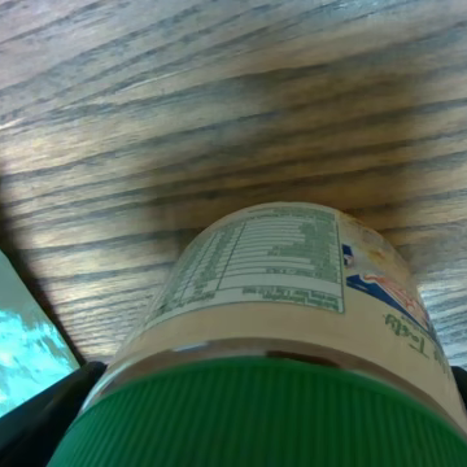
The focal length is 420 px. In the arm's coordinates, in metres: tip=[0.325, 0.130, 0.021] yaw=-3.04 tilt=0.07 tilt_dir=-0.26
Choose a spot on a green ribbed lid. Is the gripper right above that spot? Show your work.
Green ribbed lid: at (245, 410)
Going straight down, the gripper lands at: (284, 313)
Offset right in the image ≈ -0.001 m
Offset up in the image ≈ 0.027 m (measured parallel to the ground, though from here the point appears below the landing spot)
Image right, in the arm's axes = (cos(yaw), sin(yaw)) = (cos(-3.04), sin(-3.04)) = (-0.995, -0.101)
Image up, in the arm's axes = (-sin(yaw), cos(yaw)) = (0.101, -0.995)
Move = offset right · image right + offset up · image up = -0.001 · (-0.995, -0.101) + 0.027 · (0.101, -0.995) = (0.004, -0.027) m
Goal = tip + move = (0.325, 0.130) + (0.004, -0.027) = (0.329, 0.103) m
Length of the move = √(0.004² + (-0.027)²) = 0.027 m
Lined up (within 0.02 m)? 0.027 ≥ 0.02, so no
